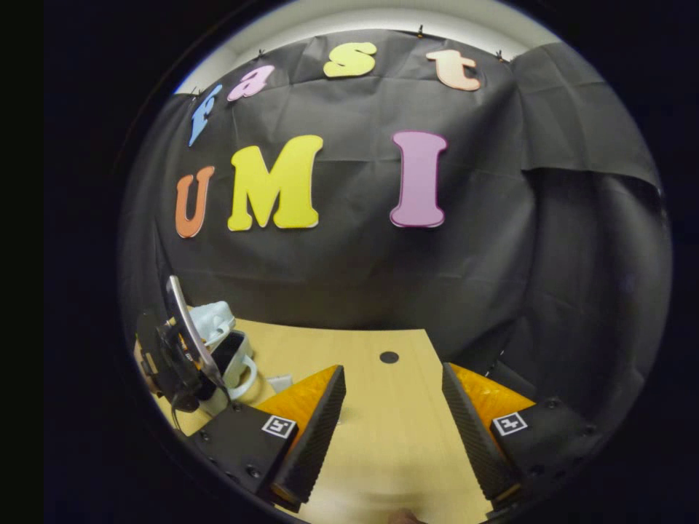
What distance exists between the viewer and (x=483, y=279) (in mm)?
683

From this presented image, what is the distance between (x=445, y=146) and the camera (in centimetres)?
56.3

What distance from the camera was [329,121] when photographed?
1.913 ft

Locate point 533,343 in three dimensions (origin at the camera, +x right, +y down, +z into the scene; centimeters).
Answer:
(69.4, 36.6, 62.2)

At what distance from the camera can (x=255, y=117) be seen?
0.599 metres

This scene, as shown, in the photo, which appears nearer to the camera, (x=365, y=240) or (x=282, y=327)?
(x=365, y=240)

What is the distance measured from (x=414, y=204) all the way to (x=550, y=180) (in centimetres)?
54.7

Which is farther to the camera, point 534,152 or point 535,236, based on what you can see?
point 535,236

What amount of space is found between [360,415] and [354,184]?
2.120ft

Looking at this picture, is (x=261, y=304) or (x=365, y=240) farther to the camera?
(x=261, y=304)

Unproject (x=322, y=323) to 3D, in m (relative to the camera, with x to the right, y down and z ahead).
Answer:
(-0.096, 0.235, 0.754)

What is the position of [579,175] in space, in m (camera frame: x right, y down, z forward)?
(0.719, -0.344, 0.397)

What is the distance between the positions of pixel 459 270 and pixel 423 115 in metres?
0.592

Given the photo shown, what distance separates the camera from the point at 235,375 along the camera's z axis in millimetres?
439

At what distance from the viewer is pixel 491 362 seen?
0.780 m

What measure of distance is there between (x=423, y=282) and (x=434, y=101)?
696 mm

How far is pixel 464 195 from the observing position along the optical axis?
0.623m

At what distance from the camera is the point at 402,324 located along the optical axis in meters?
0.736

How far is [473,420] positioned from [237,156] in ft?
2.830

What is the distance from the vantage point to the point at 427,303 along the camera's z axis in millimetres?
711

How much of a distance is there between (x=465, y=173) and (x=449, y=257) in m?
0.315
